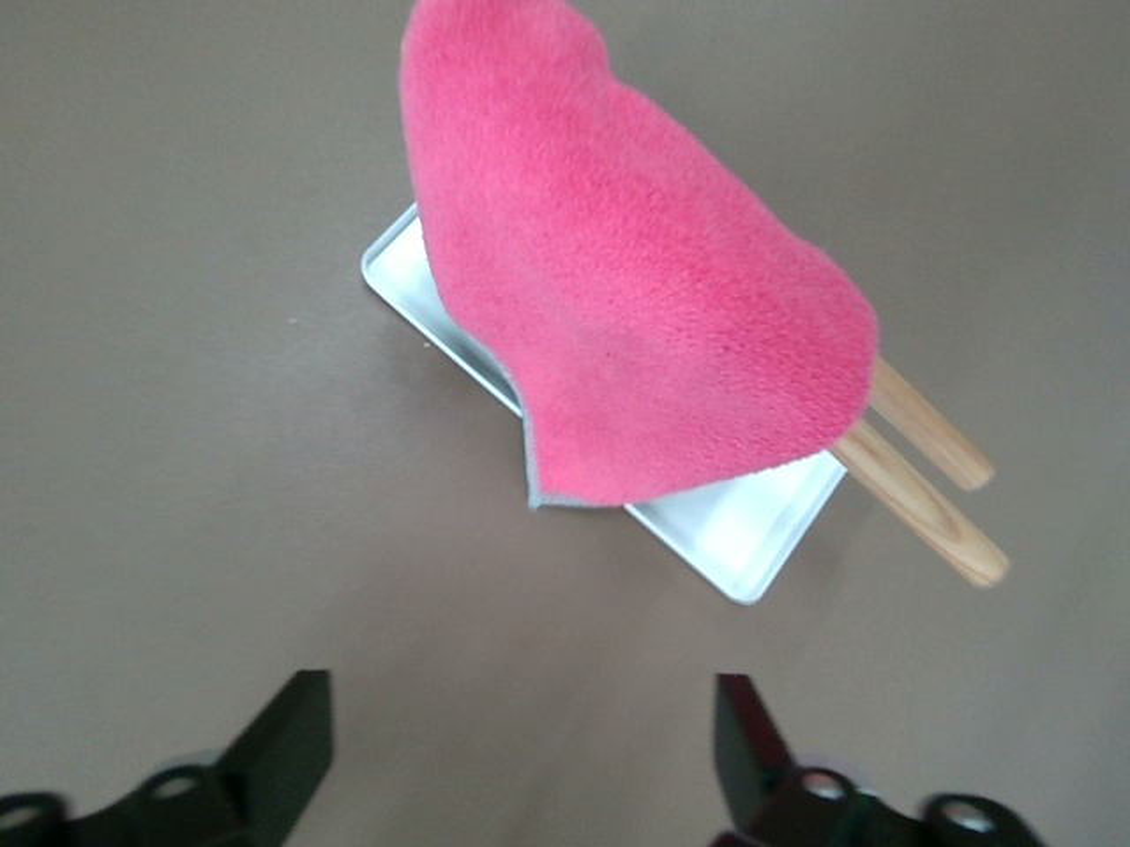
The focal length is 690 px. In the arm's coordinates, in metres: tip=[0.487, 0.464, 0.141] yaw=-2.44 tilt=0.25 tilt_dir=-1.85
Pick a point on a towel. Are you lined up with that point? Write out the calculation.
Towel: at (620, 300)
Spot straight below the gripper: (481, 590)
Offset right in the picture ≈ 0.021 m
Offset up in the picture ≈ 0.092 m
Picture right, in the arm's axes = (cos(yaw), sin(yaw)) = (cos(-2.44), sin(-2.44)) = (-0.764, -0.645)
Picture up, in the arm's axes = (-sin(yaw), cos(yaw)) = (0.645, -0.764)
Move = offset right × picture right + offset up × picture up = 0.021 × (-0.764, -0.645) + 0.092 × (0.645, -0.764) = (0.043, -0.084) m
New position = tip + move = (0.487, 0.464) + (0.043, -0.084) = (0.530, 0.380) m
Length of the move = √(0.043² + (-0.084)²) = 0.094 m
Lined up (within 0.02 m)? 0.094 ≥ 0.02, so no
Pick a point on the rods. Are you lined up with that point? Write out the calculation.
Rods: at (919, 502)
Spot straight below the gripper: (481, 590)
Offset right in the picture ≈ 0.124 m
Offset up in the picture ≈ 0.041 m
Picture right, in the arm's axes = (cos(yaw), sin(yaw)) = (cos(-2.44), sin(-2.44)) = (-0.764, -0.645)
Picture up, in the arm's axes = (-sin(yaw), cos(yaw)) = (0.645, -0.764)
Move = offset right × picture right + offset up × picture up = 0.124 × (-0.764, -0.645) + 0.041 × (0.645, -0.764) = (-0.068, -0.111) m
New position = tip + move = (0.487, 0.464) + (-0.068, -0.111) = (0.419, 0.353) m
Length of the move = √((-0.068)² + (-0.111)²) = 0.130 m
Lined up (within 0.02 m)? 0.130 ≥ 0.02, so no
